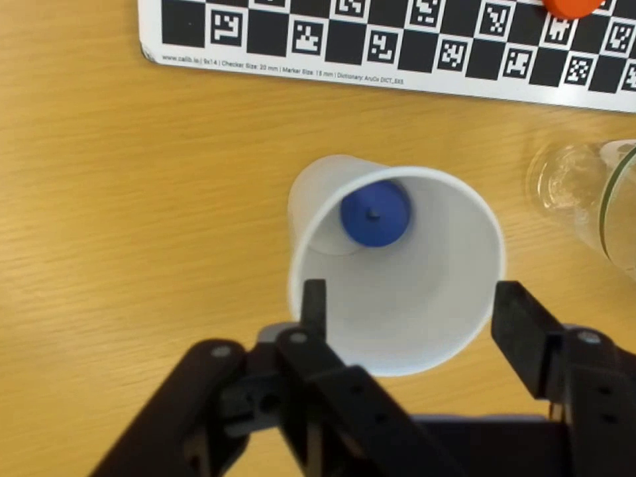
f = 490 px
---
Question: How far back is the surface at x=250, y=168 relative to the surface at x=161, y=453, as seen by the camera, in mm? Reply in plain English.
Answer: My estimate is 186 millimeters.

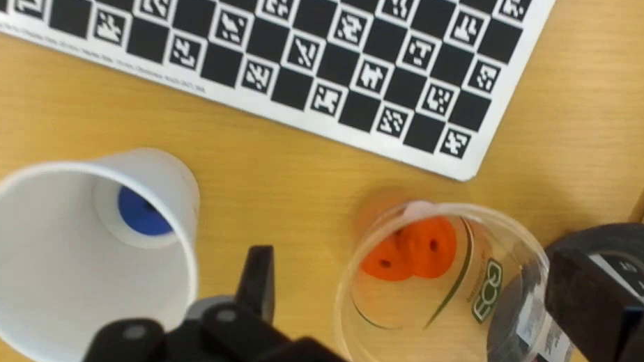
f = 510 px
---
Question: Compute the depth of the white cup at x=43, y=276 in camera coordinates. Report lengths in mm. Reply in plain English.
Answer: It's 232 millimeters away.

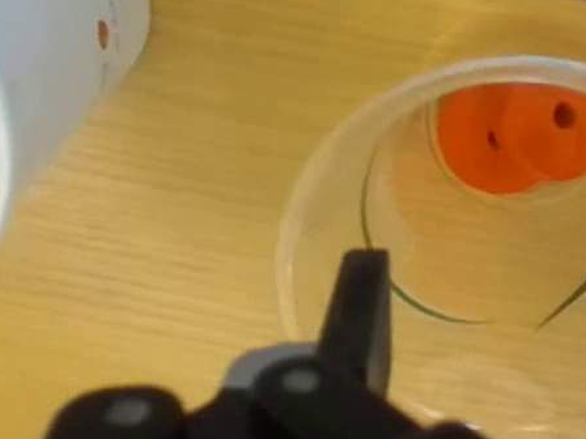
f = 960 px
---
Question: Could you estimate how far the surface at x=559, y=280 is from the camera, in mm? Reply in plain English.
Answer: Approximately 300 millimeters.

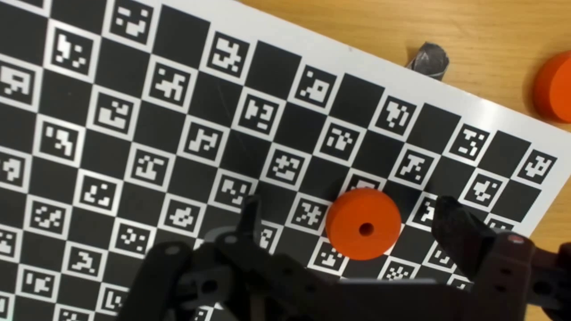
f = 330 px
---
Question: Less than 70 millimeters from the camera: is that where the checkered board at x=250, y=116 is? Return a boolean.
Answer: False

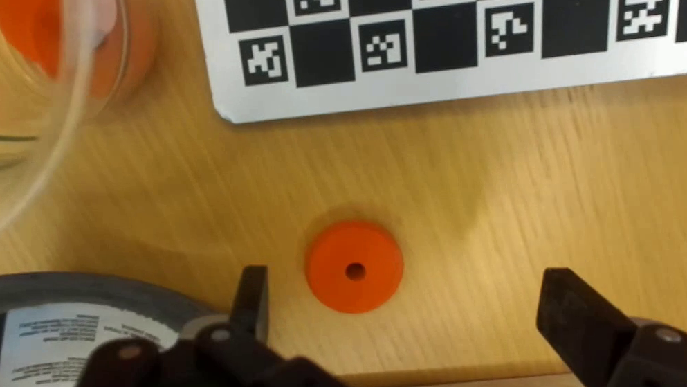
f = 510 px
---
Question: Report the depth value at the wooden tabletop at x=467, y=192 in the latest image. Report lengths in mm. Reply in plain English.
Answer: I'd estimate 197 millimeters.

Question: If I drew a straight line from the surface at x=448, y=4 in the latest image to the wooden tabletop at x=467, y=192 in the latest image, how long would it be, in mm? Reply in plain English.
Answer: Roughly 68 millimeters in a straight line.

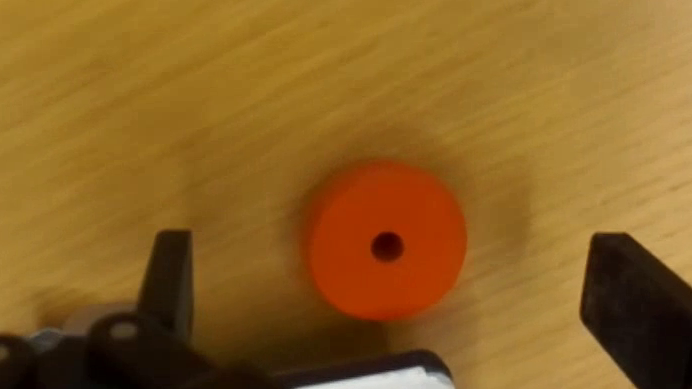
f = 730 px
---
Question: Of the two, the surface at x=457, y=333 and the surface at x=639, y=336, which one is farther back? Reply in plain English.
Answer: Farther: the surface at x=457, y=333

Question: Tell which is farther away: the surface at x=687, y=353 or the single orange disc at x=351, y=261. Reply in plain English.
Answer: My answer is the single orange disc at x=351, y=261.

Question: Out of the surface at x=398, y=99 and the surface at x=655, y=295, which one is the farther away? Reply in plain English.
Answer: The surface at x=398, y=99 lies farther out.

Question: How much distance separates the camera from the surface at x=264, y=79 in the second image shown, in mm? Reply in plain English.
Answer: The depth is 282 millimeters.

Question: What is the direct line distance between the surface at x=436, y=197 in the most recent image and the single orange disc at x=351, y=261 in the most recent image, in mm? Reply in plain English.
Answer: Around 24 millimeters, point to point.

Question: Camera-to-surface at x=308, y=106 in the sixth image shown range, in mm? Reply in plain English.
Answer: Looks like 163 millimeters.

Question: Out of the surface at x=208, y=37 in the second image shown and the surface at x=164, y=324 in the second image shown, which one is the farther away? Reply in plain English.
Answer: The surface at x=208, y=37 in the second image shown is deeper.

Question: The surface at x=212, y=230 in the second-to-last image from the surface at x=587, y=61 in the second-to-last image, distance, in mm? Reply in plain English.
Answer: Just about 144 millimeters.

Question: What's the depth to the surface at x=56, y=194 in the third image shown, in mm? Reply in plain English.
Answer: The surface at x=56, y=194 in the third image shown sits about 327 millimeters away.

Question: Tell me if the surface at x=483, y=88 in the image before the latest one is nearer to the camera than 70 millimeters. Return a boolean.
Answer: False

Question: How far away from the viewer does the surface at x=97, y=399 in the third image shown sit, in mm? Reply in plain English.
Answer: Approximately 115 millimeters.

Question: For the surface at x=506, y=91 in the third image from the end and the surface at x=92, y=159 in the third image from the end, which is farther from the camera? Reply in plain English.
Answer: The surface at x=506, y=91 in the third image from the end, by depth.

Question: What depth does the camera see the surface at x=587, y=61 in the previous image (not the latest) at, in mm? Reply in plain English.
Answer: 171 millimeters, roughly.

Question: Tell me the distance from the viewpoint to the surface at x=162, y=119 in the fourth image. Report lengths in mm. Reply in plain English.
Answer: The camera is 146 millimeters from the surface at x=162, y=119 in the fourth image.

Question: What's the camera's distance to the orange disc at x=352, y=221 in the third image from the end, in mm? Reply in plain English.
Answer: About 156 millimeters.

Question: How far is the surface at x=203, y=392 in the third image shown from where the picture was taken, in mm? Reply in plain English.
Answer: About 350 millimeters from the camera.

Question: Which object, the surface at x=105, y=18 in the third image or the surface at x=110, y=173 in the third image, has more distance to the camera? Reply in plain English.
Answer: My answer is the surface at x=110, y=173 in the third image.

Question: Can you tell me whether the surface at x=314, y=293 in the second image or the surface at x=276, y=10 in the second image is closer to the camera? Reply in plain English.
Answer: The surface at x=276, y=10 in the second image is in front.

